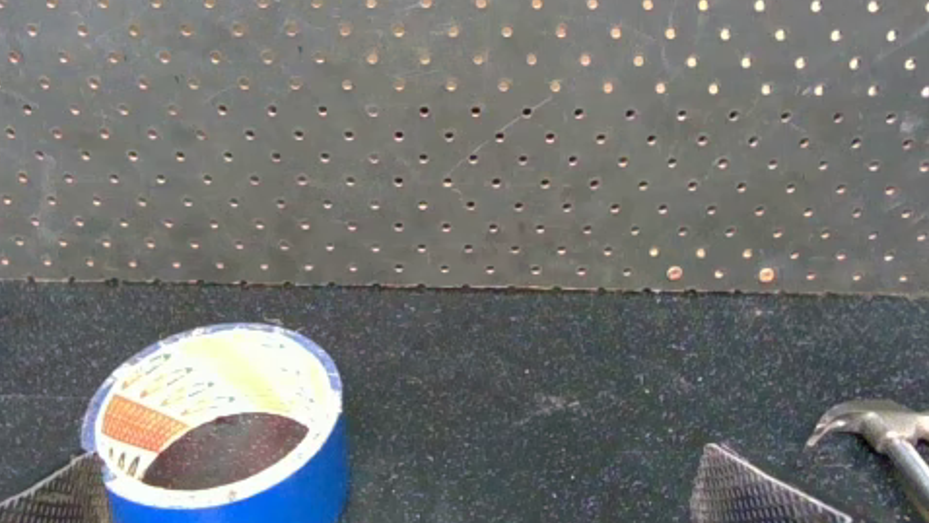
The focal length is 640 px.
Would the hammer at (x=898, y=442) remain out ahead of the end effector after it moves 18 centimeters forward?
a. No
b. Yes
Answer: a.
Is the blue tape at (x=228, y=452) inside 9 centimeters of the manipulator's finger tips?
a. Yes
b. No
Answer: b.
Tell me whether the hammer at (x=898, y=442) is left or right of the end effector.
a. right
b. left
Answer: a.
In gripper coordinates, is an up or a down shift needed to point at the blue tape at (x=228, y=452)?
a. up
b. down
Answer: b.
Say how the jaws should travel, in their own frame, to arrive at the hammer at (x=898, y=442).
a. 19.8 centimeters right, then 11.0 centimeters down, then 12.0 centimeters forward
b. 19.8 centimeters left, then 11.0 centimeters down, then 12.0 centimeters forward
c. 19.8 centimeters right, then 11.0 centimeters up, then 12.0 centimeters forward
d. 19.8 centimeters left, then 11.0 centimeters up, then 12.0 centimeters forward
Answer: a.
